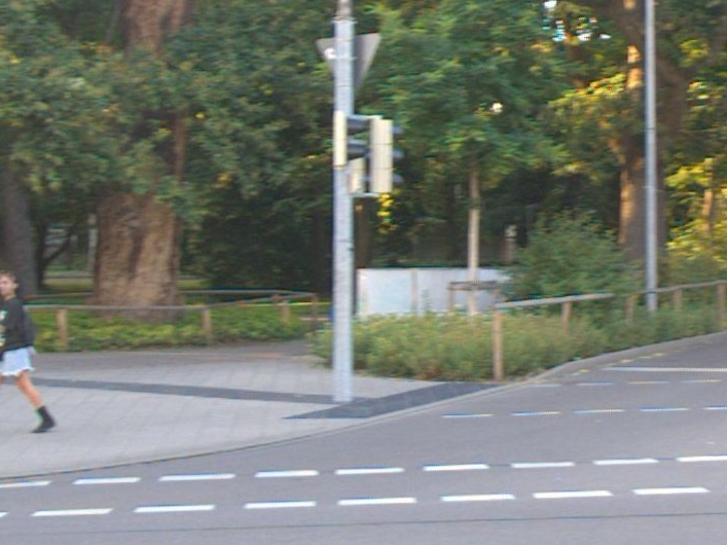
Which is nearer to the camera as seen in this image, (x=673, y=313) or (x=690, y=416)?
(x=690, y=416)

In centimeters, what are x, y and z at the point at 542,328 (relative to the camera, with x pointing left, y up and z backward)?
(-247, -74, -2295)

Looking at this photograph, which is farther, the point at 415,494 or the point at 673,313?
the point at 673,313

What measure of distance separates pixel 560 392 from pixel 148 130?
48.9 feet

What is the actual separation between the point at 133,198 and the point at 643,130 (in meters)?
12.4

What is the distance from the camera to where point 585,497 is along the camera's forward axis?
11.7 metres

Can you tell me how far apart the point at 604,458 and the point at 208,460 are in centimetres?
352

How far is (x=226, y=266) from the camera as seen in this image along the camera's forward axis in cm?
5895

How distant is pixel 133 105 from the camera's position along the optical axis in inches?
1132

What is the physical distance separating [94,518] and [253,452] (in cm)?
376

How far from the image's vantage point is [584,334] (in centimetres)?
2380

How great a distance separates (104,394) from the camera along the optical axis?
69.5 ft

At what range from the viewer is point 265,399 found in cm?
2031

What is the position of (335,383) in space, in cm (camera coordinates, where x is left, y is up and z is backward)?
(36, -141, -2244)

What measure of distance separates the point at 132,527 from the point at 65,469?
3.76 m

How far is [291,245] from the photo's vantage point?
61413mm

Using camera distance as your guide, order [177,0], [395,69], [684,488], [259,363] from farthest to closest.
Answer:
[177,0] → [259,363] → [395,69] → [684,488]

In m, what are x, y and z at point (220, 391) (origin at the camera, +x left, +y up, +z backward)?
(1.76, -1.41, -21.25)

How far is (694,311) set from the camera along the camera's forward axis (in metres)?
30.9

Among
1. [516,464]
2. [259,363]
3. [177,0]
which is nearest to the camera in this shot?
[516,464]

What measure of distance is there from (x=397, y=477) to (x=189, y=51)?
19164mm

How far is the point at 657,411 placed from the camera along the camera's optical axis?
687 inches
